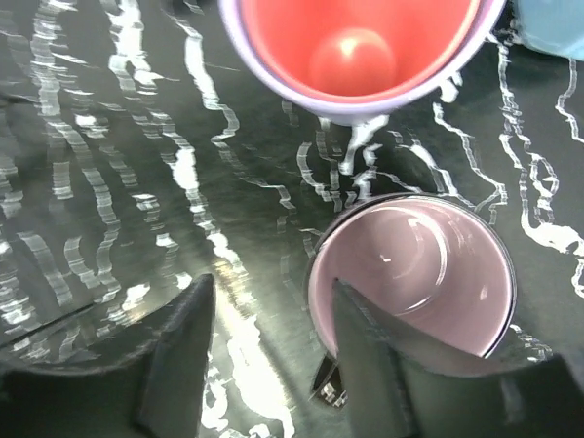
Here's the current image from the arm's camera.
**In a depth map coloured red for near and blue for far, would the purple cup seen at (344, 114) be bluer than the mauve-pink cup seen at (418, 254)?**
no

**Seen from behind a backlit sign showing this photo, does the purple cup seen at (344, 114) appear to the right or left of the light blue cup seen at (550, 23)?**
right

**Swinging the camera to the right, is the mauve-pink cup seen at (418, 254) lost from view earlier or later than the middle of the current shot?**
later

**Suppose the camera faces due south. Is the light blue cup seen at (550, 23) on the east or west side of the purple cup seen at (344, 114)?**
west

